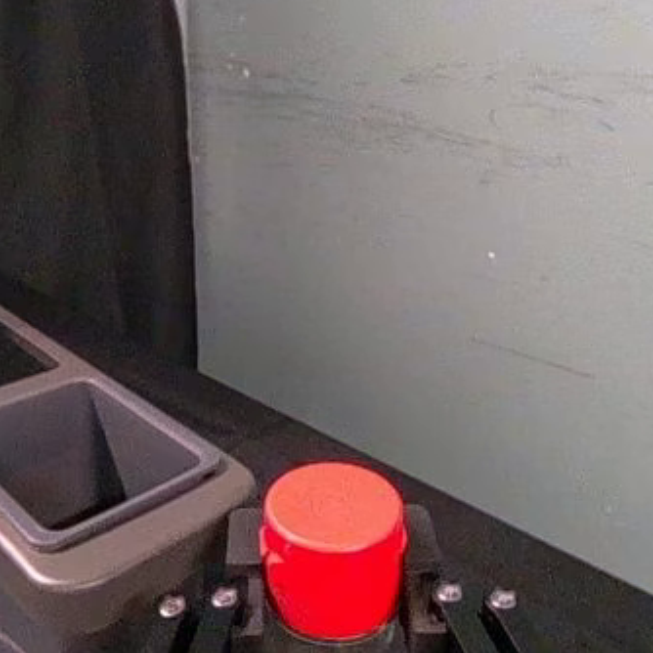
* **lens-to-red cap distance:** 13.0 centimetres.
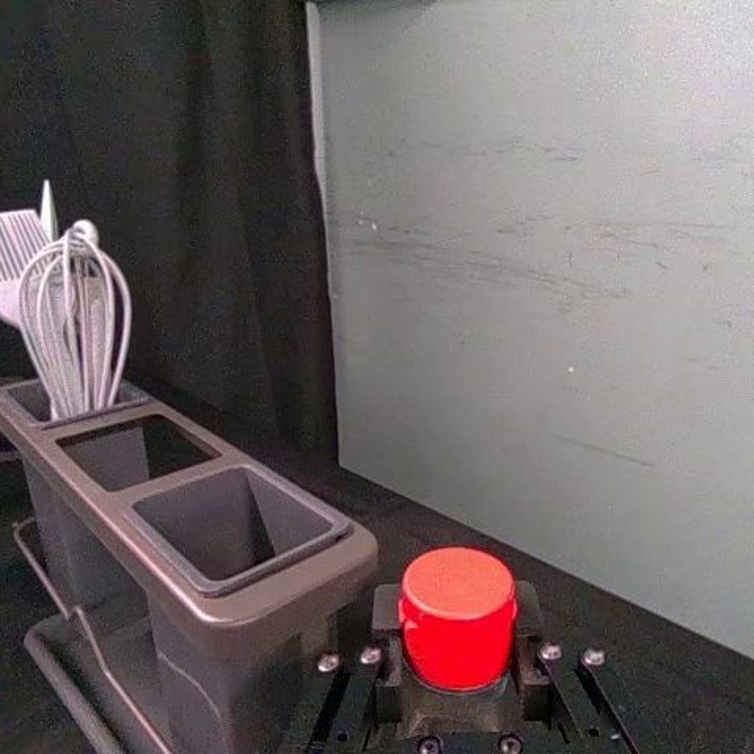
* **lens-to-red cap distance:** 13.2 centimetres.
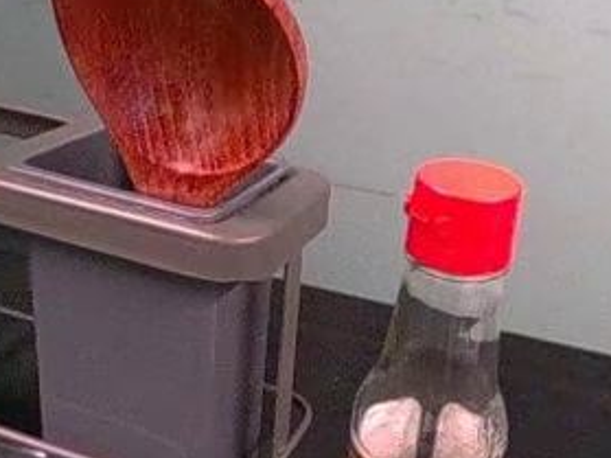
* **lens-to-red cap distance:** 21.3 centimetres.
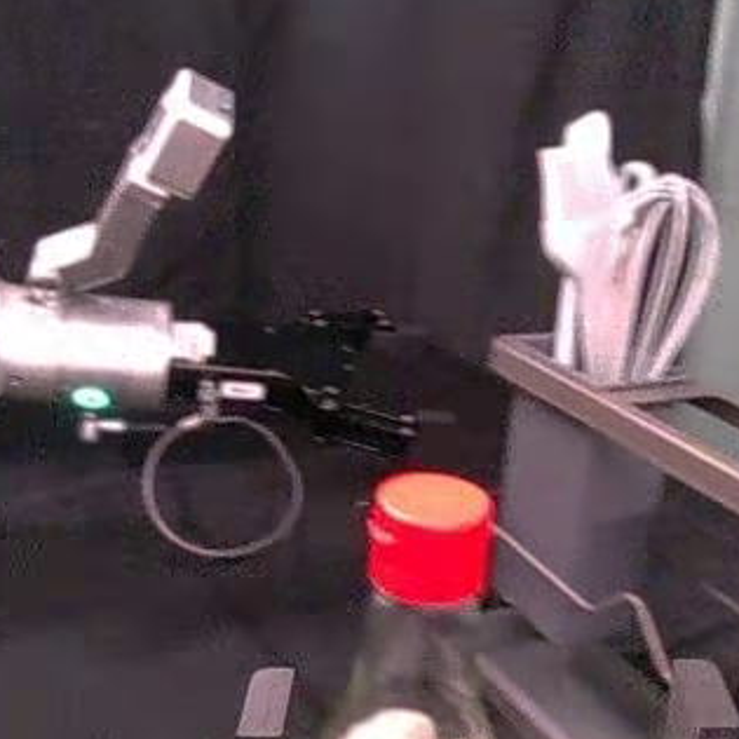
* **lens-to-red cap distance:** 22.1 centimetres.
